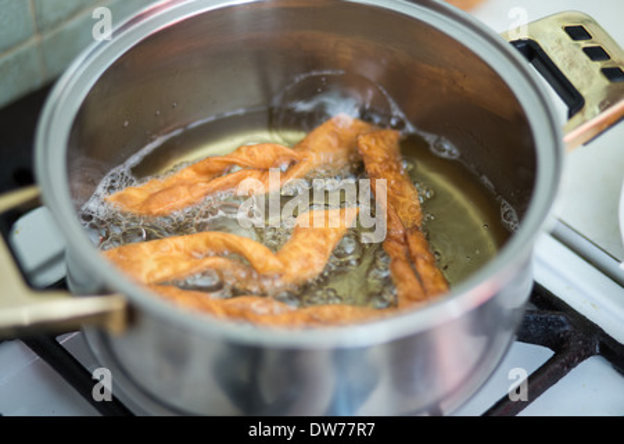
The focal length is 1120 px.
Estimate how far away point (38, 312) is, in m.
0.366
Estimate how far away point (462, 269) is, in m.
0.489
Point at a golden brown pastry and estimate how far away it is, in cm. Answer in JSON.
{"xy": [251, 164], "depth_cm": 51.3}
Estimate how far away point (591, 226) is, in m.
0.522
